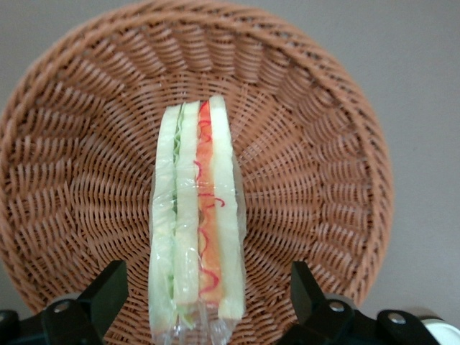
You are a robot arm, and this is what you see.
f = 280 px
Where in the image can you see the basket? [316, 144]
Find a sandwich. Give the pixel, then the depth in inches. [195, 223], 5.9 inches
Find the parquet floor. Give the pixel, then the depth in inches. I can't tell, because I don't see any parquet floor.
